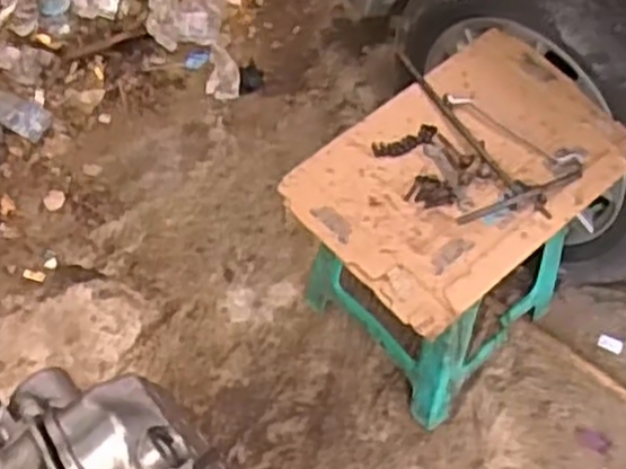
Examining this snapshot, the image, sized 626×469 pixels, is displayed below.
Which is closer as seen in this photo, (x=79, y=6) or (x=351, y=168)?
(x=351, y=168)

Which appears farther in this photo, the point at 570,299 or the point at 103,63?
the point at 103,63

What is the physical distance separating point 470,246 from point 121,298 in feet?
2.342

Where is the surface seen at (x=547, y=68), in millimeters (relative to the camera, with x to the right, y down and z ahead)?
(323, -229, 1174)

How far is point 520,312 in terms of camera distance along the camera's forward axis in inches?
55.65

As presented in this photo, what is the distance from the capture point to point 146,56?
5.581 feet

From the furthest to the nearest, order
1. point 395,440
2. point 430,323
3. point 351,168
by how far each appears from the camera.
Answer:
point 395,440 > point 351,168 > point 430,323

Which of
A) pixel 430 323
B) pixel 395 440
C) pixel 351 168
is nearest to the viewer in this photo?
pixel 430 323

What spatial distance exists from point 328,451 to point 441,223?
1.669ft

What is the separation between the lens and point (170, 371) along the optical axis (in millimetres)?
1461

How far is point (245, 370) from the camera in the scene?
4.793ft

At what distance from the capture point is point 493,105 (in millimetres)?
1151

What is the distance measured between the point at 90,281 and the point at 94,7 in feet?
1.938

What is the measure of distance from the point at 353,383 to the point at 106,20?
2.916ft

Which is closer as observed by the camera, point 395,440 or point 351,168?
point 351,168

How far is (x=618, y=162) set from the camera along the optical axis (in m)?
1.107

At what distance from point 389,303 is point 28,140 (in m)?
0.908

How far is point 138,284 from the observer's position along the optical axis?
59.91 inches

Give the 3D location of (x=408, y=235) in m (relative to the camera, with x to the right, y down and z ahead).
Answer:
(0.118, 0.001, 1.046)

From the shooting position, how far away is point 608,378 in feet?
4.639

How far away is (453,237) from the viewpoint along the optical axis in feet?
3.415

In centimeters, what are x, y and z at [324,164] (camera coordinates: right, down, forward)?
(1.5, -9.2, 111.1)

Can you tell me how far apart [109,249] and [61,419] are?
0.982 metres
